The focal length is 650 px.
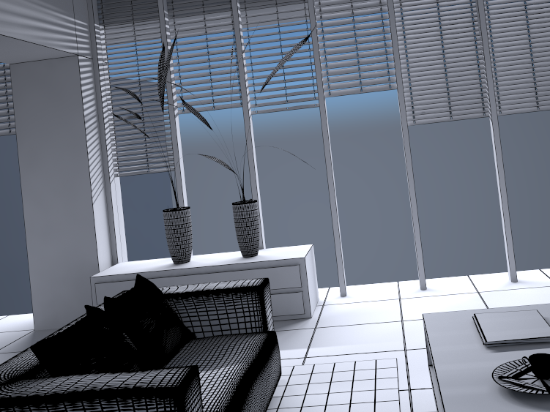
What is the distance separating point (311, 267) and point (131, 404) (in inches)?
120

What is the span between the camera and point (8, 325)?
5948mm

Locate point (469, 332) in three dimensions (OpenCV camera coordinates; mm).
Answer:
(849, 549, 2872)

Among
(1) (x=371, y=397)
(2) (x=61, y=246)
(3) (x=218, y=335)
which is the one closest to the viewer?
(1) (x=371, y=397)

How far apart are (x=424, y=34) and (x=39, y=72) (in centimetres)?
324

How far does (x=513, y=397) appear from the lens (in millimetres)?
2166

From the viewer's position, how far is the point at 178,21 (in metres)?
5.57

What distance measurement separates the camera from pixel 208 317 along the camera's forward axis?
364 centimetres

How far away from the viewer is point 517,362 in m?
2.39

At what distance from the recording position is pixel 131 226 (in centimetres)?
1643

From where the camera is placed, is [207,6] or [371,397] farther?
[207,6]

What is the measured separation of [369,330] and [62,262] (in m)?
2.64

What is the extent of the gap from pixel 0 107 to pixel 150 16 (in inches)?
63.5

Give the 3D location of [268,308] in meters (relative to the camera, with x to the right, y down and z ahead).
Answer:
(-0.03, 0.57, 3.73)

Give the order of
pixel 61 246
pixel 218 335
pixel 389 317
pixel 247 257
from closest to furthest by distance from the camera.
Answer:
1. pixel 218 335
2. pixel 389 317
3. pixel 247 257
4. pixel 61 246

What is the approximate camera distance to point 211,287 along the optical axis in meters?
3.69

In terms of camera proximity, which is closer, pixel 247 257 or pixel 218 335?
pixel 218 335

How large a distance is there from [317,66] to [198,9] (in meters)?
1.30

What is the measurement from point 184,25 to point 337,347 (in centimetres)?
352

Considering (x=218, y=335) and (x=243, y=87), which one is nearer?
(x=218, y=335)

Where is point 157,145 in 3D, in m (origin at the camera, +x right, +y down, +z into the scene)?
(-1.02, -0.54, 5.69)

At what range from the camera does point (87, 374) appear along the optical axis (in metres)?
2.47

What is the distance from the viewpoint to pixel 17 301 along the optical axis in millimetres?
12715
